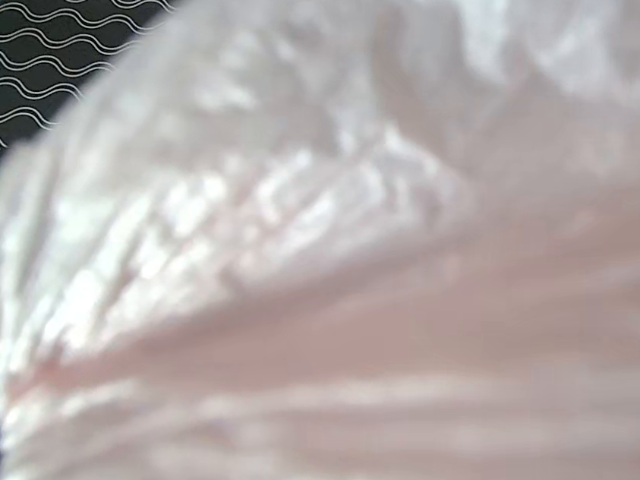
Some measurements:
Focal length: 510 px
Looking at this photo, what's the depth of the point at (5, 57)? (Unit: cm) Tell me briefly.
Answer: Somewhere near 88.2 cm.
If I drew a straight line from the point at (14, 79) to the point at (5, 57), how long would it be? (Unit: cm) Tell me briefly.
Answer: 3.9 cm or so.
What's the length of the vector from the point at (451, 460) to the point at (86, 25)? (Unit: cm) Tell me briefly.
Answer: Estimated: 94.3 cm.
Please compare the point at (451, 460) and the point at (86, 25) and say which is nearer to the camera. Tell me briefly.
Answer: Should be the point at (451, 460).
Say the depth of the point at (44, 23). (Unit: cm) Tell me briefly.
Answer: The camera is 88.4 cm from the point at (44, 23).
